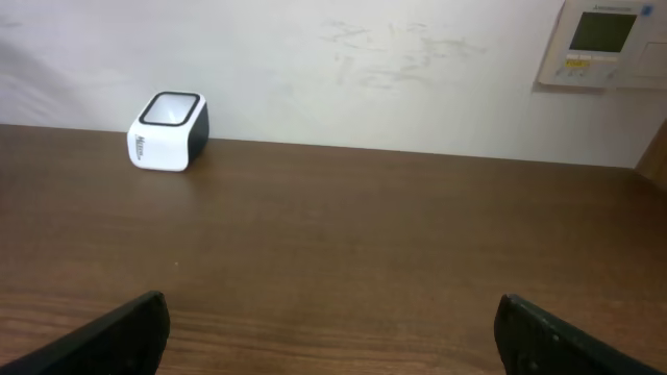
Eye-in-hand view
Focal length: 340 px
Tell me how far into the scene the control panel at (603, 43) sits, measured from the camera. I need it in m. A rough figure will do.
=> 0.53 meters
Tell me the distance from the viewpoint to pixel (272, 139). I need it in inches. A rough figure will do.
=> 25 inches
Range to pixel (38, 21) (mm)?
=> 546 millimeters
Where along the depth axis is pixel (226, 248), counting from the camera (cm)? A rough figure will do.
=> 37 centimeters
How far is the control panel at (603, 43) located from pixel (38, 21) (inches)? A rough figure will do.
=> 36 inches
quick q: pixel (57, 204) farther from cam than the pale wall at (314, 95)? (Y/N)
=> N
